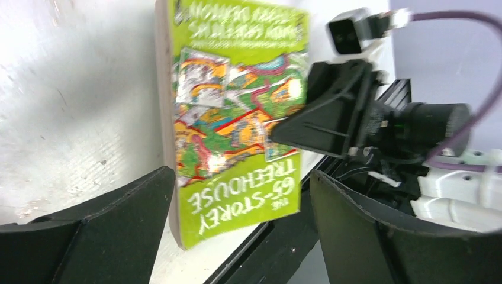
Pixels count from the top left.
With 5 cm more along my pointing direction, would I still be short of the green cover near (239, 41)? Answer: yep
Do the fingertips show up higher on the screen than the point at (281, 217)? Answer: yep
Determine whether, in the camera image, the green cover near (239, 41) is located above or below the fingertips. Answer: above
